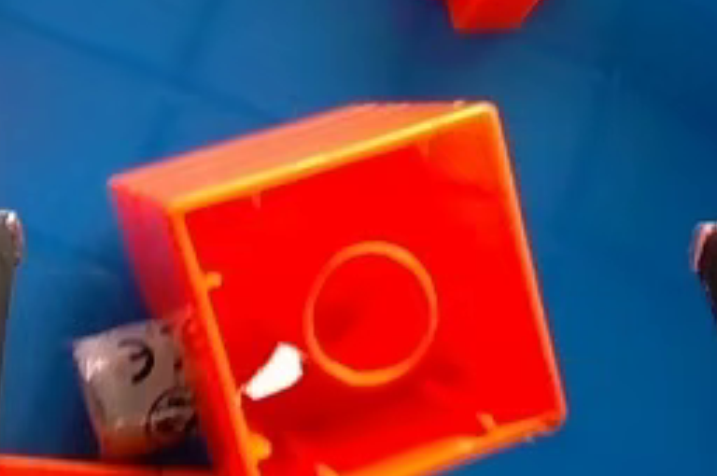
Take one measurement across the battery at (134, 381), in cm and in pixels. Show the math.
Real size ≈ 1.5 cm
Edge pixels: (120, 325), (154, 455)
Size in the image = sqrt((154 - 120)^2 + (455 - 325)^2) = 134 px
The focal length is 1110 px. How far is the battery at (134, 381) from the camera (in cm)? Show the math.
Distance from the camera = focal length * real size / size in the image = 1110 * 1.5 / 134 = 12.4 cm
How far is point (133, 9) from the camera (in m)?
0.15
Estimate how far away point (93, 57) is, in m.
0.14
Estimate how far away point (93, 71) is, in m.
0.14
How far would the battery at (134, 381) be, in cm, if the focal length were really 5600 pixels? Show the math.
Distance from the camera = focal length * real size / size in the image = 5600 * 1.5 / 134 = 62.7 cm
